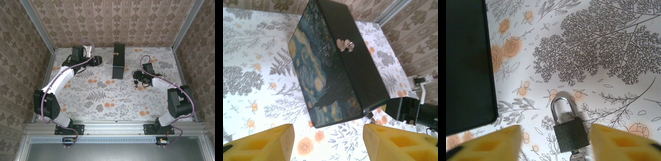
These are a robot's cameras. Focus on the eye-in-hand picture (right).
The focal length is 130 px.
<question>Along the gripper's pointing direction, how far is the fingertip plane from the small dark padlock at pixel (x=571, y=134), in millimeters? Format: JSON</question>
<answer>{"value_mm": 33}</answer>
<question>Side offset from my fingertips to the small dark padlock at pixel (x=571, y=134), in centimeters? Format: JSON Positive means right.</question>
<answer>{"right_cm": 1.7}</answer>
